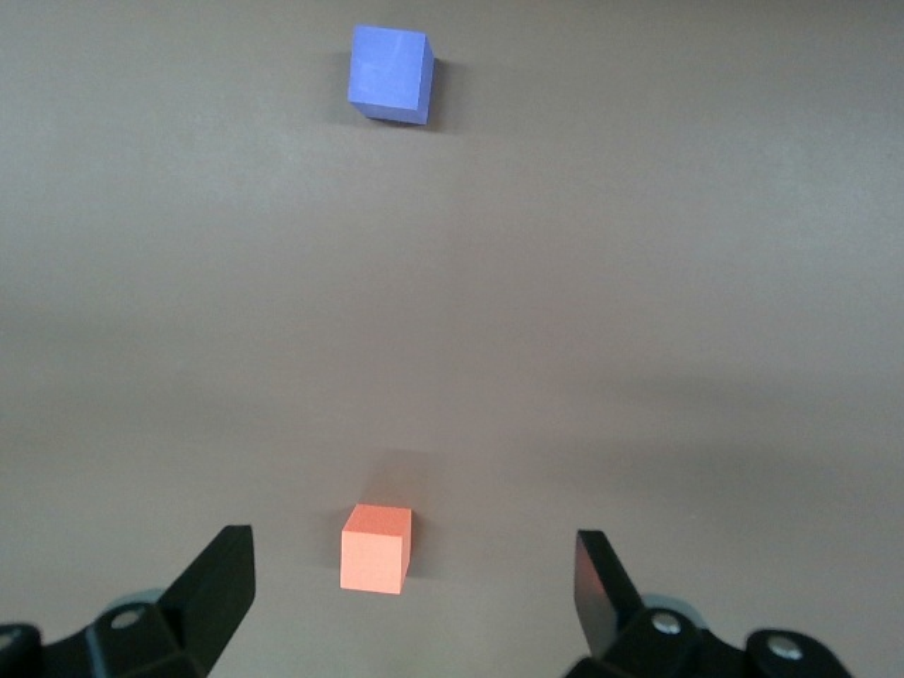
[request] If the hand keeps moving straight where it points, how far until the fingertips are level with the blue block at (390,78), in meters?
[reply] 0.314
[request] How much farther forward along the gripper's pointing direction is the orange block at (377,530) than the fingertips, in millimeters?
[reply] 362
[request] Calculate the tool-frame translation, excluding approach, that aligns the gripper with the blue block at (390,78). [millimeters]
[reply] 40 left, 241 up
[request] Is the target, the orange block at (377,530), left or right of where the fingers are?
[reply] left
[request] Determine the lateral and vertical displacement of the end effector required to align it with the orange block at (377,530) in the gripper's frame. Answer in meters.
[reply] 0.063 left, 0.171 down
